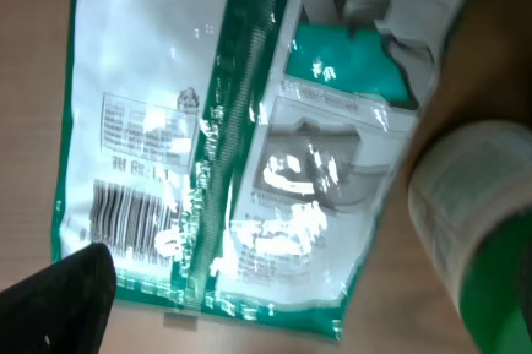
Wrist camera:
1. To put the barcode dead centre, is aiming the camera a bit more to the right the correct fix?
No
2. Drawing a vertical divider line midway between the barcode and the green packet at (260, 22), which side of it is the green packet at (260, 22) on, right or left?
Right
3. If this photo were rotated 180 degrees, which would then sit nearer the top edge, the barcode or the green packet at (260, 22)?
The barcode
